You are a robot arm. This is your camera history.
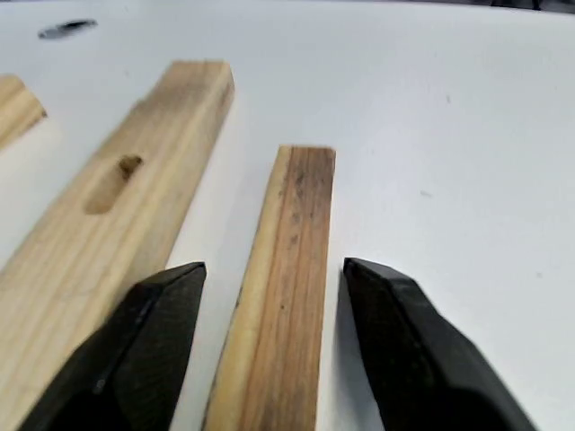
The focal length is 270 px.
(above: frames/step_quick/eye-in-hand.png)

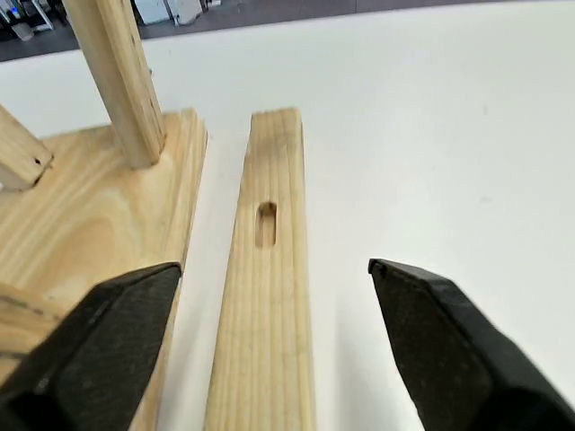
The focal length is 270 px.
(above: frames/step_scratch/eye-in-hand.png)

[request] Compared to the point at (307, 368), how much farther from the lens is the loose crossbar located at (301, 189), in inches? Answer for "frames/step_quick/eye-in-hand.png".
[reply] 1.4 inches
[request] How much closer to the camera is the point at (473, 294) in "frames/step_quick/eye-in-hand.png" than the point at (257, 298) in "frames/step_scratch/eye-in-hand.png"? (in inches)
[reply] 0.9 inches
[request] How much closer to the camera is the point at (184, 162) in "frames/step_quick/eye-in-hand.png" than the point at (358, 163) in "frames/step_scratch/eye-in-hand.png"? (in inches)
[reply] 2.8 inches
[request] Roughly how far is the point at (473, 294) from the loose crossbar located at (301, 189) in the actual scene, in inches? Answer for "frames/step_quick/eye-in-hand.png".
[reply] 2.9 inches
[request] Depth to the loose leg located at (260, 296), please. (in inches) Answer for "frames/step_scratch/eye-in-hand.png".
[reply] 4.7 inches
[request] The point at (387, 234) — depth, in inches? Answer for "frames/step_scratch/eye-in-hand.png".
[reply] 5.9 inches
